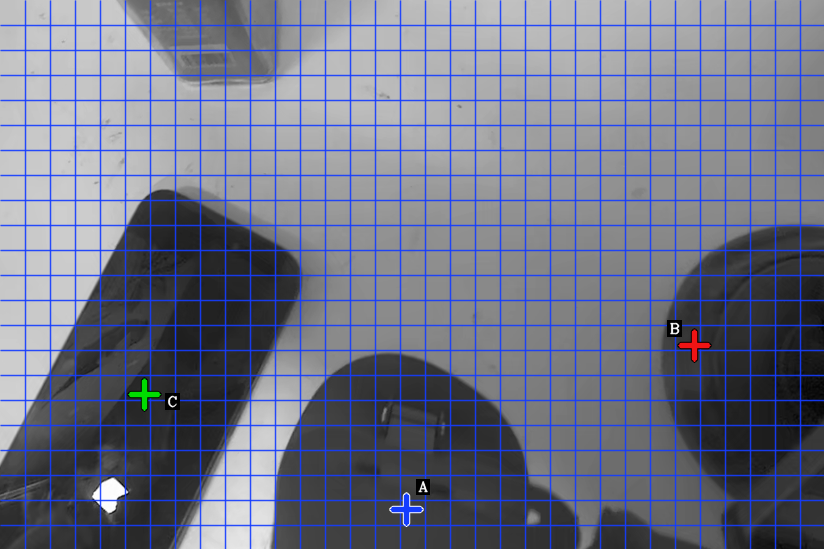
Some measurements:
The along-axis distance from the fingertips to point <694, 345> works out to 3.1 inches.
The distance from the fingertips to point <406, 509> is 0.6 inches.
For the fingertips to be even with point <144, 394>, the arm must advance 3.4 inches.
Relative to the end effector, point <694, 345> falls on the right.
